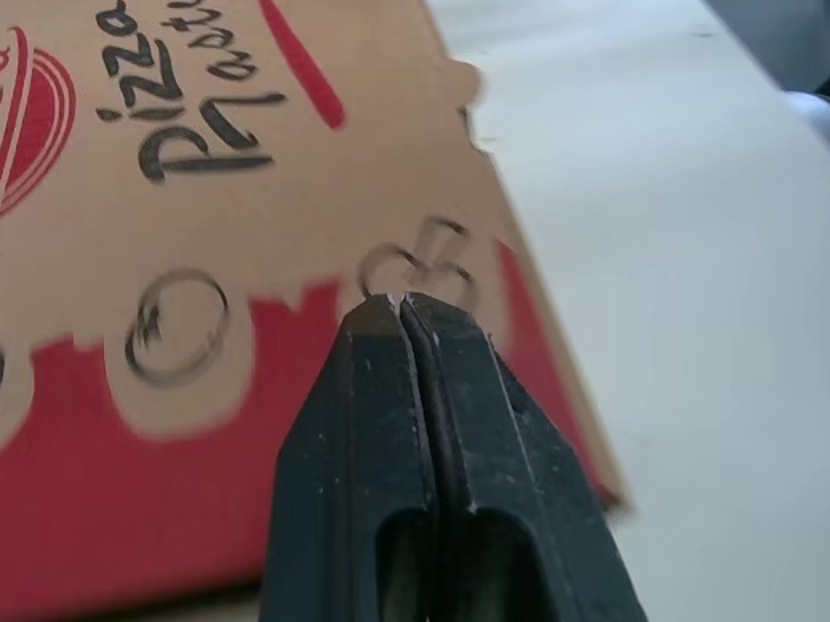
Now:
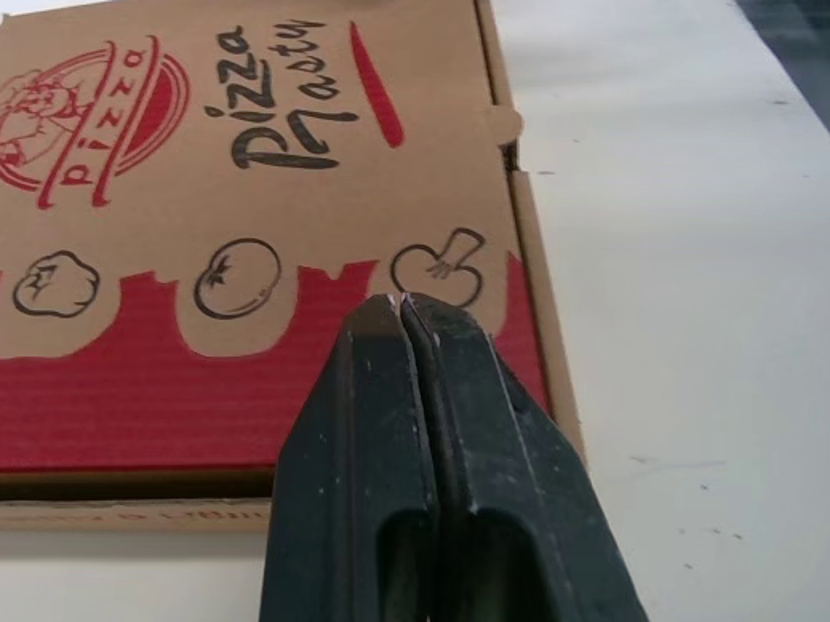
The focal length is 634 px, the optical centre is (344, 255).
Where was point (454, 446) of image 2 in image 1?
on the gripper
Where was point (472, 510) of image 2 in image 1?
on the gripper
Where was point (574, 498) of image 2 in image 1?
on the gripper
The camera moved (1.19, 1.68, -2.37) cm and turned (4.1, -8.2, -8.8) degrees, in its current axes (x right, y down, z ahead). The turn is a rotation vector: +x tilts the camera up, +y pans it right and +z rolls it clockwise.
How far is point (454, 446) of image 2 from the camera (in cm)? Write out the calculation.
Match in image 1: it moves with the camera, so can't triangulate
Depth by eye ~ 6.0 cm
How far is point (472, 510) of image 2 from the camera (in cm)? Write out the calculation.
Match in image 1: it moves with the camera, so can't triangulate
Depth by eye ~ 5.5 cm
